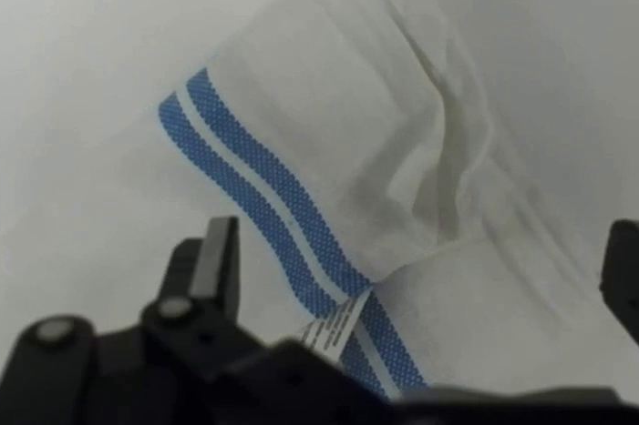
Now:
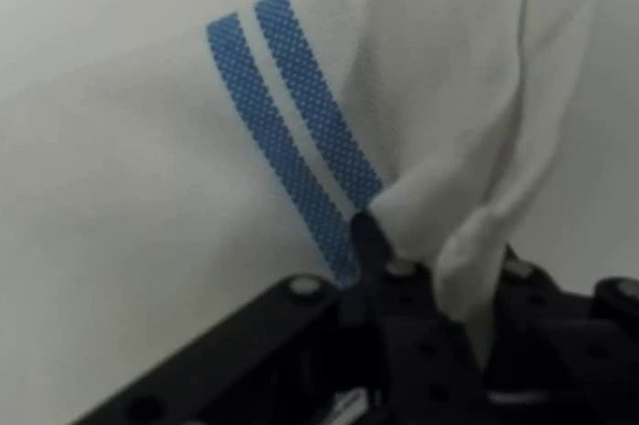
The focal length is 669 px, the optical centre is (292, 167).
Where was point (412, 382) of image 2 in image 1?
on the gripper
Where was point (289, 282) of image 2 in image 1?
on the gripper
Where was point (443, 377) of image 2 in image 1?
on the gripper
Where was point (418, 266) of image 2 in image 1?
on the gripper
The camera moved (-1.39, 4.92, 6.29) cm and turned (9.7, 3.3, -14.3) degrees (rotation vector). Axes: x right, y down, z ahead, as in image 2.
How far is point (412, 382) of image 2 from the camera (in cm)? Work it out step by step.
Match in image 1: it moves with the camera, so can't triangulate
Estimated depth ≈ 9.1 cm
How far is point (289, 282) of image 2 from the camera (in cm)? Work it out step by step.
Match in image 1: it moves with the camera, so can't triangulate
Estimated depth ≈ 12.1 cm
